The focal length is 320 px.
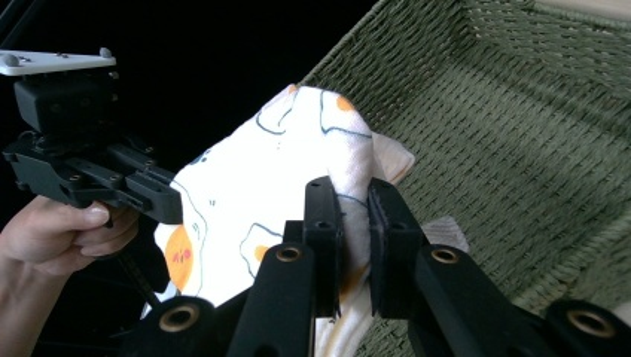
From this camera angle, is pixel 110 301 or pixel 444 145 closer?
pixel 444 145

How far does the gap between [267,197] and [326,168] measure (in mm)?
37

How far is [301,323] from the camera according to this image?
0.177 ft

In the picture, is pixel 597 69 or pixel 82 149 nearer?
pixel 82 149

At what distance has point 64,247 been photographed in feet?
0.776

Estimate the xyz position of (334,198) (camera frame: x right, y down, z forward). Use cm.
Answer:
(0.6, 0.6, 9.8)

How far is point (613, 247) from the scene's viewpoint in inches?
5.00

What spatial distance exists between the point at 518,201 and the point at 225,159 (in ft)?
0.731

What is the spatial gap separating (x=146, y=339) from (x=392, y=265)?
0.178 feet

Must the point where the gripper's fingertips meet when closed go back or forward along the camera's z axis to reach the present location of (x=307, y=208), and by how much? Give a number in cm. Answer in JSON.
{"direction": "back", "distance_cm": 2.2}

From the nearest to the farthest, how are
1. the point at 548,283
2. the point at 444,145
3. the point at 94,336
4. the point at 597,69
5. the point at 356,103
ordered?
the point at 548,283
the point at 597,69
the point at 444,145
the point at 356,103
the point at 94,336

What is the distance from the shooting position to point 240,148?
0.176 meters

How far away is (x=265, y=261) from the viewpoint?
0.071 m

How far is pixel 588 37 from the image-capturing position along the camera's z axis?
0.231 metres

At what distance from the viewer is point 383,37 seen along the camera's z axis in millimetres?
311

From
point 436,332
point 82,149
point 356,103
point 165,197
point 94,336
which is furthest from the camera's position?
point 94,336

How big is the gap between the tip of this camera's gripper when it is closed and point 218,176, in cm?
8.9

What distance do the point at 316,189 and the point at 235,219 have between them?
0.220 ft

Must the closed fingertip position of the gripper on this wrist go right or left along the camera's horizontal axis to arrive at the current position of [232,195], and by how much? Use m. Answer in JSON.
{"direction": "left", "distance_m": 0.051}

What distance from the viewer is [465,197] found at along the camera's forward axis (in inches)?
11.06

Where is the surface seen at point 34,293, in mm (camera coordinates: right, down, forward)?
(-228, 94, 261)

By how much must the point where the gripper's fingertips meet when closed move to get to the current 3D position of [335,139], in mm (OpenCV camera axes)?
(-1, -22, 16)

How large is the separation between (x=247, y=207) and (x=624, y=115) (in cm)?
27.7

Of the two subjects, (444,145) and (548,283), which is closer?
(548,283)

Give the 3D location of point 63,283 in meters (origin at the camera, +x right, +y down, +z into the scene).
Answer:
(-0.216, 0.090, 0.276)

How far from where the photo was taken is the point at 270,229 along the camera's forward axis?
134mm

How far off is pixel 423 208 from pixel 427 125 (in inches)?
3.66
